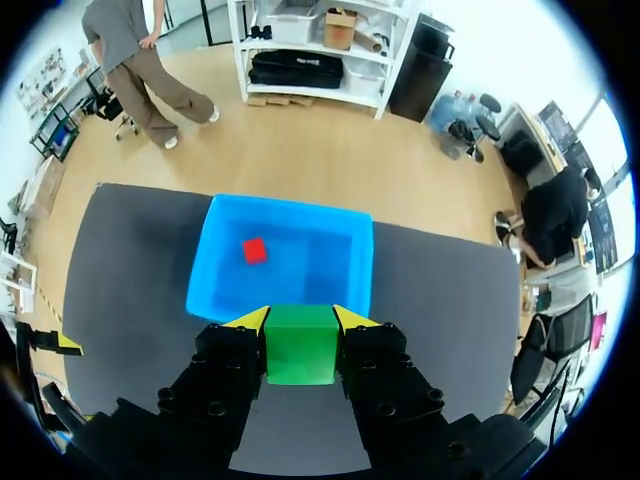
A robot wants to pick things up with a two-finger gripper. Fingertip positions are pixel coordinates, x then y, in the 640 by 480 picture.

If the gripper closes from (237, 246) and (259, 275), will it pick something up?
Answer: No

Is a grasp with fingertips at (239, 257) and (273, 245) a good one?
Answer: Yes

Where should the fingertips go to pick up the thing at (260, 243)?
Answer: [[241, 258], [273, 249]]

